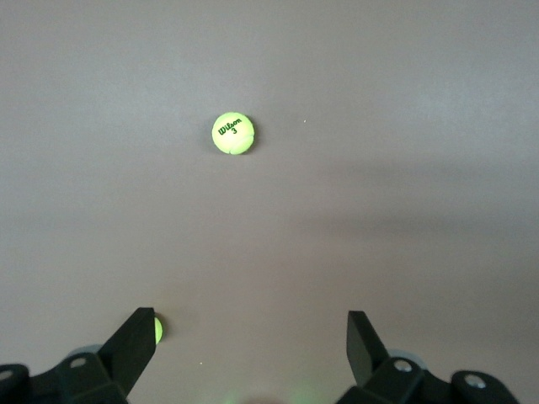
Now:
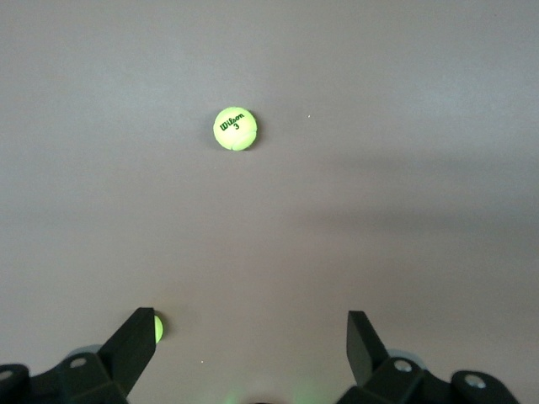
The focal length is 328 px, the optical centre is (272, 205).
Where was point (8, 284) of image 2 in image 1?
[10, 287]
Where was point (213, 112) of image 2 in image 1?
[212, 117]
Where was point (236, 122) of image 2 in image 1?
[233, 127]
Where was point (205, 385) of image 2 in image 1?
[204, 387]
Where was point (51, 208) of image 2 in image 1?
[53, 211]
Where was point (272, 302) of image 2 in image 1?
[270, 303]
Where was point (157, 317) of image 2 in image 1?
[156, 319]
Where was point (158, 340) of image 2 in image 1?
[158, 341]
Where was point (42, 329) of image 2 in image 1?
[43, 331]
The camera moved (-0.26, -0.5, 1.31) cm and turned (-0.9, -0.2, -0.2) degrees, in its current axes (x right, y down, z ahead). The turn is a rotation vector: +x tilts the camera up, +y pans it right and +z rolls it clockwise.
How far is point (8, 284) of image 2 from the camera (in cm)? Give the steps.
In image 1: (10, 287)
Lens distortion: small
With the camera's turn undone = (10, 287) rotated by (0.9, 0.2, 0.2) degrees = (13, 280)
Parallax in x = 13 - 8 = 5 px, too small to triangulate
Depth: about 64.6 cm
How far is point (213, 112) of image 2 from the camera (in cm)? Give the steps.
In image 1: (212, 117)
Lens distortion: small
With the camera's turn undone = (212, 117) rotated by (0.9, 0.2, 0.2) degrees = (213, 111)
Parallax in y = 111 - 112 = -1 px, too small to triangulate
Depth: about 55.3 cm
